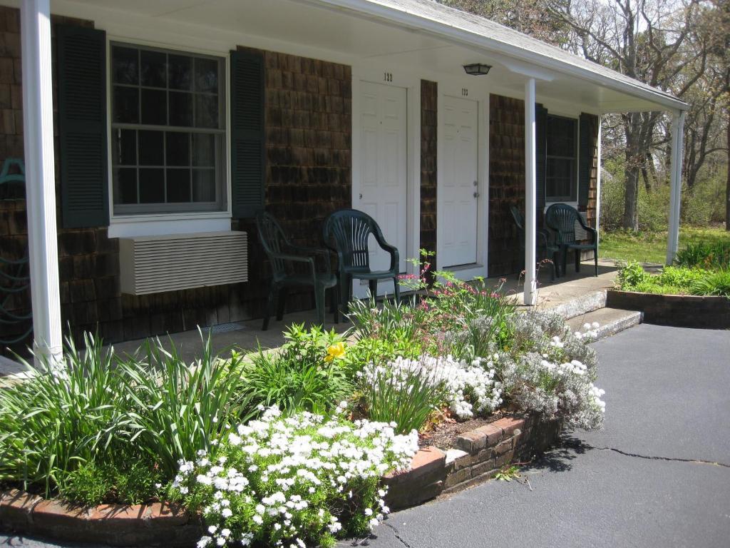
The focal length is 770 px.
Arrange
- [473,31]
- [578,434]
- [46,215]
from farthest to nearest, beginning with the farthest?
[473,31] > [578,434] > [46,215]

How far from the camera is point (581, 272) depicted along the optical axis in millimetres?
10508

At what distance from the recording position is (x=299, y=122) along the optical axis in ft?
23.0

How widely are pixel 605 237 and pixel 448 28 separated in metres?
12.3

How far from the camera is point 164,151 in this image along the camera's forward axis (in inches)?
241

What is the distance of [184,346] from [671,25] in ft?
58.4

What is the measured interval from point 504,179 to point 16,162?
6362mm

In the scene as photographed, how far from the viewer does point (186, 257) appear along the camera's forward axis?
597 centimetres

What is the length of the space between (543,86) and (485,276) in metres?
2.39

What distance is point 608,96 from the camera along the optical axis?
10.2 m

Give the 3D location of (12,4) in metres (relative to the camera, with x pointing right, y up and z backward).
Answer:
(-2.28, 1.74, -5.00)

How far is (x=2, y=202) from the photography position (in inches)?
199

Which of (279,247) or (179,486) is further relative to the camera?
(279,247)

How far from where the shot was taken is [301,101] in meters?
7.00

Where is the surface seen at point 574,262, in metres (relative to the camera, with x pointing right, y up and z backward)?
(3.08, 0.17, -11.33)

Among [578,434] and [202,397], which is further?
[578,434]

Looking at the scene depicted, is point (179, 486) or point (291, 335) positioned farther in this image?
point (291, 335)

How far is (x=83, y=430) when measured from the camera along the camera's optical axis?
10.4 ft

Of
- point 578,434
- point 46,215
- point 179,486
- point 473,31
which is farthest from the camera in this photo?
point 473,31

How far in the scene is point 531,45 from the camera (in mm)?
8461

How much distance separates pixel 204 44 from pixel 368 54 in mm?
1821

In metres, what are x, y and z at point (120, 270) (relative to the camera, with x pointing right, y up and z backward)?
(-1.81, 0.03, -5.72)

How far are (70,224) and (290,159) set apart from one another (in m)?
2.20
